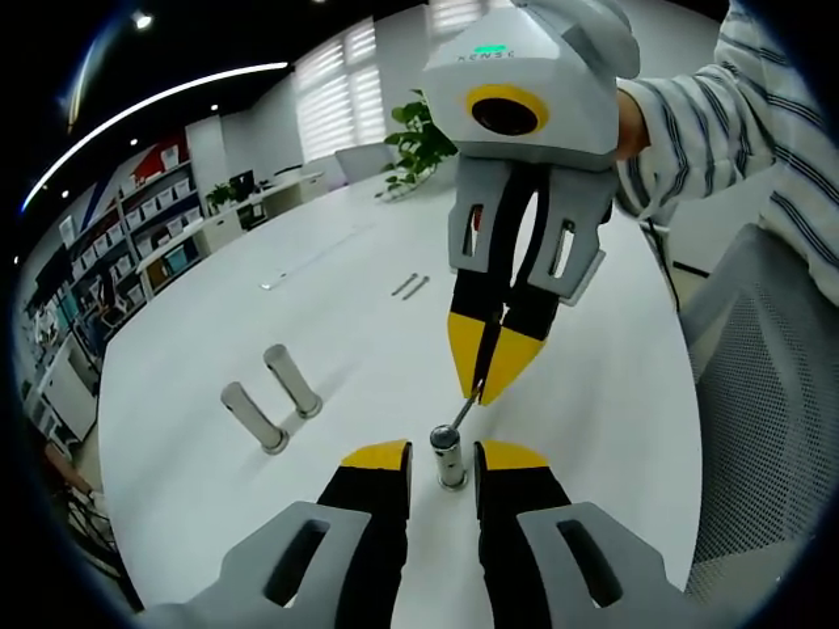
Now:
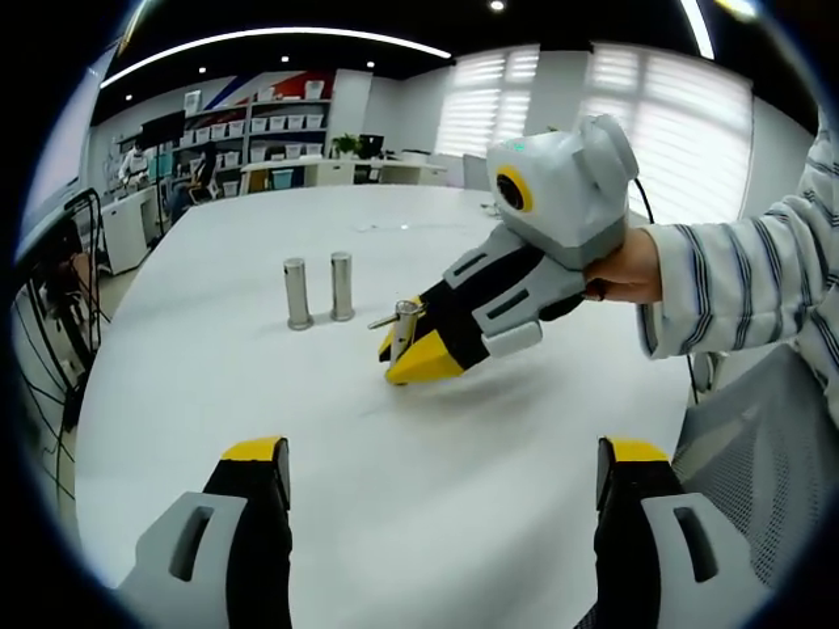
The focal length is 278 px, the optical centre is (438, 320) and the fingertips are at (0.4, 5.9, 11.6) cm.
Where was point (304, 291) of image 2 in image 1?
[257, 410]
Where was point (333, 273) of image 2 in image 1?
[275, 375]
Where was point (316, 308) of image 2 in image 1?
[279, 416]
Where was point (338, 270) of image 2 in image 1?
[279, 368]
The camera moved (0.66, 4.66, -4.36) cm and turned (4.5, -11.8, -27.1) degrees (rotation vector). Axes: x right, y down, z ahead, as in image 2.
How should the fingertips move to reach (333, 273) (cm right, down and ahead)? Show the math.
Match in image 1: (275, 375)
Lens distortion: large, but it has little effect on this depth
Without the rotation = (275, 375) rotated by (-4.5, 11.8, 27.1) degrees = (331, 330)
Disparity in y = 330 - 273 = 57 px
Pixels from centre = 330 - 320 = 10 px
Depth = (focal length * move down - pixels from centre * move ahead) / disparity = (278 * 4.66 - 10 * (-4.36)) / 57 = (1295.48 - (-43.6)) / 57 = 1339.08 / 57 = 23.5 cm
Right of the camera ~ -9.4 cm
Down from the camera ~ -4.3 cm
Offset = (right, down, depth) - fingertips = (-9.4, -4.3, 23.5) - (0.4, 5.9, 11.6) = (-9.8, -10.2, 11.9) cm
Would closing now pinch that exact spot? no
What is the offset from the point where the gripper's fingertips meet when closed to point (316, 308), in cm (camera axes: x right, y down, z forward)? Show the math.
Match in image 1: (279, 416)
Lens distortion: large, but it has little effect on this depth
Without the rotation = (279, 416) rotated by (-4.5, 11.8, 27.1) degrees = (316, 365)
Disparity in y = 365 - 308 = 57 px
Pixels from centre = 365 - 320 = 45 px
Depth = (focal length * move down - pixels from centre * move ahead) / disparity = (278 * 4.66 - 45 * (-4.36)) / 57 = (1295.48 - (-196.2)) / 57 = 1491.68 / 57 = 26.2 cm
Right of the camera ~ -12.4 cm
Down from the camera ~ -1.2 cm
Offset = (right, down, depth) - fingertips = (-12.4, -1.2, 26.2) - (0.4, 5.9, 11.6) = (-12.8, -7.1, 14.6) cm
Would closing now pinch that exact spot? no
